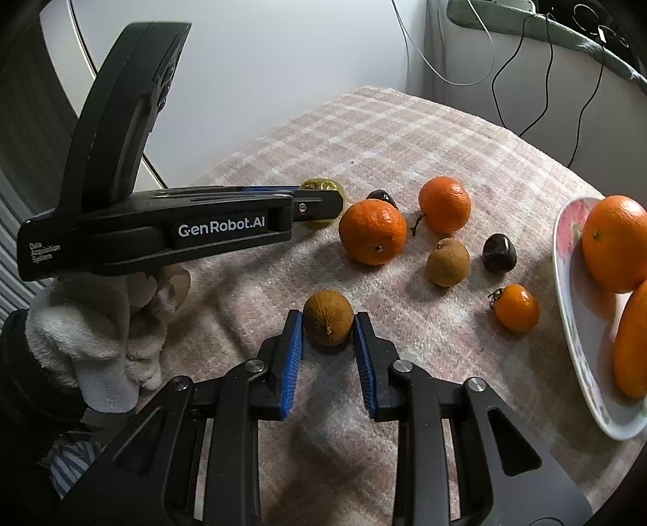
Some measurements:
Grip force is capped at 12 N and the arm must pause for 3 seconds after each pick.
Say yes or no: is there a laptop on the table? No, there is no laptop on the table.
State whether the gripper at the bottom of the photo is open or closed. Closed around an object
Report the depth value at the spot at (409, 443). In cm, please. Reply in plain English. The camera is 4.5 cm from the spot at (409, 443).
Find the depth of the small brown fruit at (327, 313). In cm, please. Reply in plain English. 11.4 cm or so.
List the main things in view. There are orange fruits, round brown fruits, small dark fruits, a greenish fruit, a plate, a checked tablecloth, a fluffy grey-white item, some cables and two black gripper devices.
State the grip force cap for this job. 12 N
